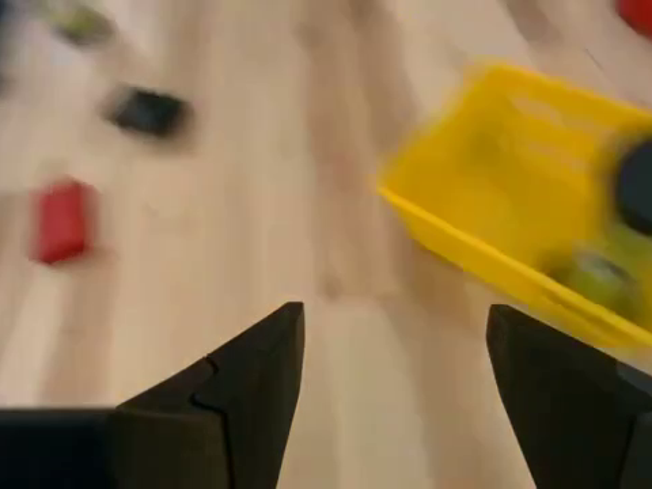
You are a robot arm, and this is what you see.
Input: how far r the fingers from the yellow tray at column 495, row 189
In meters, please.
Output: 0.193
